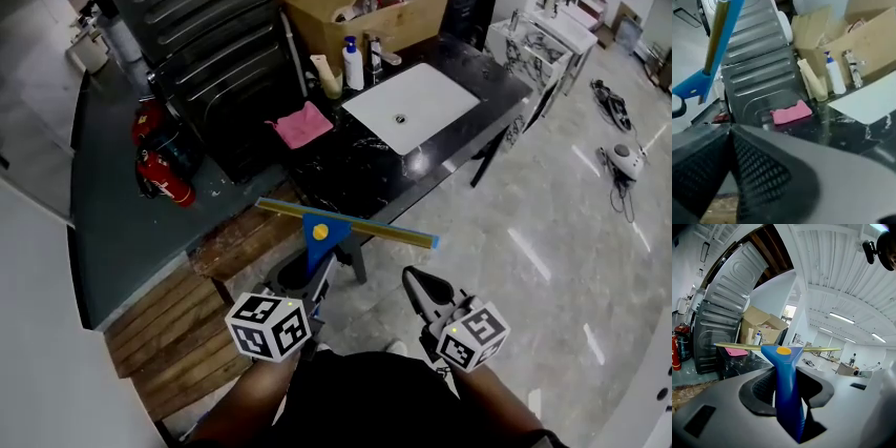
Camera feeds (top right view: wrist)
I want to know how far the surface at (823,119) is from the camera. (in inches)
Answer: 22.9 in
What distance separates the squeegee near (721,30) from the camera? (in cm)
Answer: 10.3 cm
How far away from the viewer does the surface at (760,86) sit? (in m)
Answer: 1.013 m
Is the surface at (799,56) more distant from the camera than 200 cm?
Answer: No
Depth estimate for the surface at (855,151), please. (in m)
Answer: 0.376 m
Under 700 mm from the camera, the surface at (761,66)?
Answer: No
